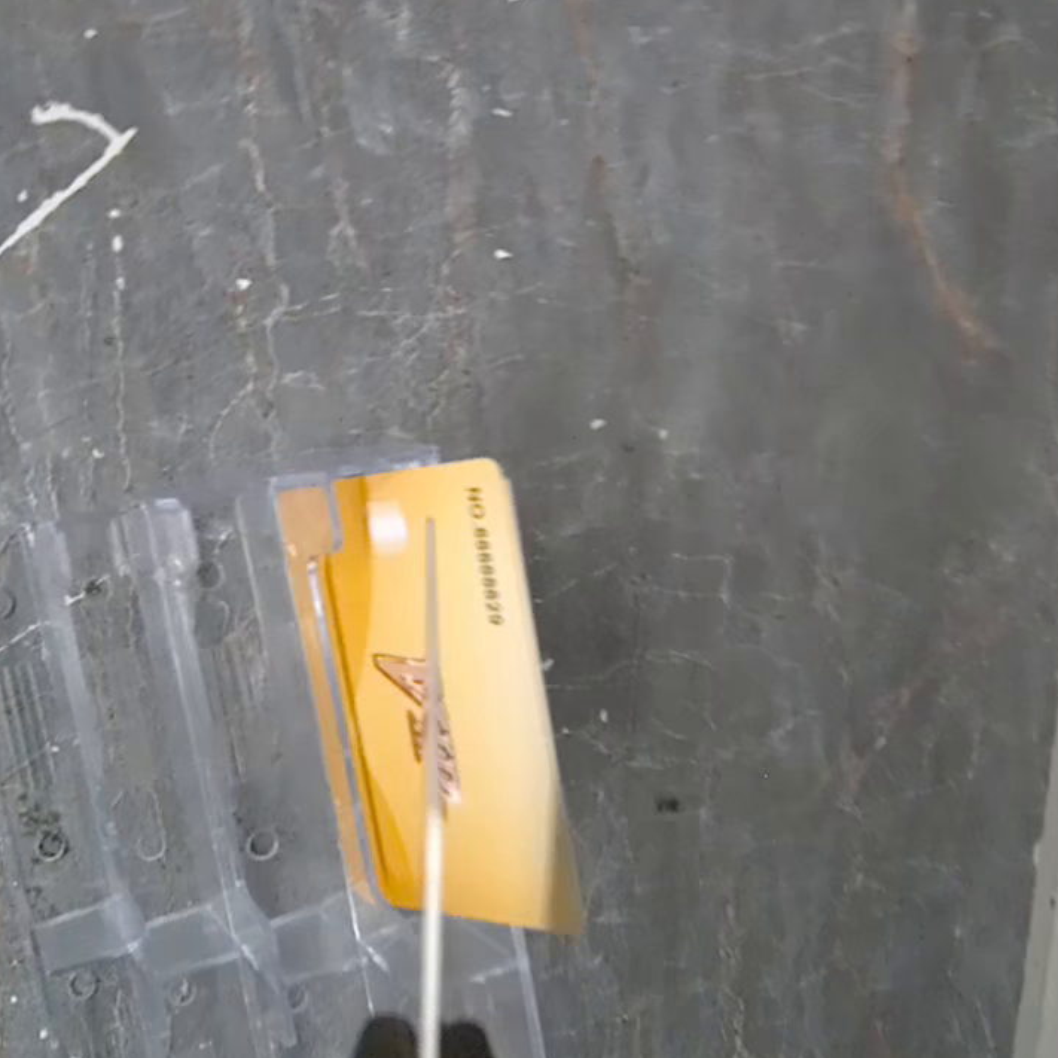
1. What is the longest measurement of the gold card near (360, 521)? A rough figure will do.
8 cm
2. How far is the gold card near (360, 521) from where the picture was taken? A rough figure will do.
19 cm
